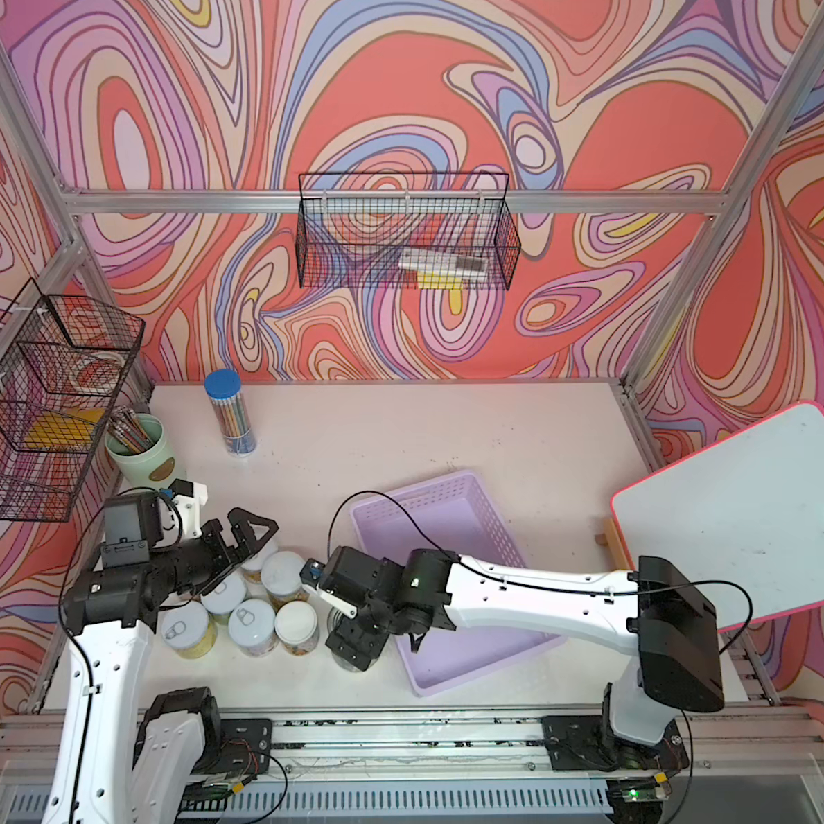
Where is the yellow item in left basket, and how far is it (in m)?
(66, 430), 0.727 m
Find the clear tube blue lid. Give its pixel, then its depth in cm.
(224, 386), 95.0 cm
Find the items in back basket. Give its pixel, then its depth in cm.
(436, 269), 92.2 cm
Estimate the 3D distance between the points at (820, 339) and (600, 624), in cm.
62.6
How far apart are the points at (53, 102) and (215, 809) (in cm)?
109.8
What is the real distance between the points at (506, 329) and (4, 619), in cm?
109.0
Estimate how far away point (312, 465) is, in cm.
107.5
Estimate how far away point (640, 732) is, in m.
0.608
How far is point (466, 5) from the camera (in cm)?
73.3
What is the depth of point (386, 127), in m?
0.841
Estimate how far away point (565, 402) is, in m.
1.266
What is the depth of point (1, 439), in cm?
73.1
